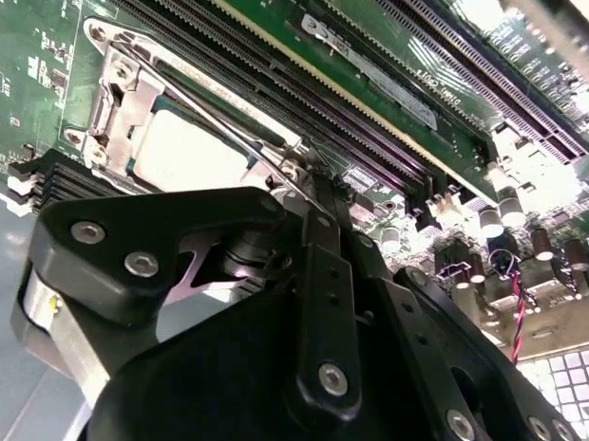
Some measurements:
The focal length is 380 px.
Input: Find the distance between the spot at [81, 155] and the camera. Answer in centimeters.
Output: around 17.2 cm
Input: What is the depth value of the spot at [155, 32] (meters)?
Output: around 0.120 m
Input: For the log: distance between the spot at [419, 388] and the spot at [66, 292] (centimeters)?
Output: around 6.8 cm
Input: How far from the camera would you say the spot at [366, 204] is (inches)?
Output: around 6.2 in
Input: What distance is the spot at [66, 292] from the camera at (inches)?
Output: around 2.8 in
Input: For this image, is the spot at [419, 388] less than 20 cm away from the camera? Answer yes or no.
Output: yes
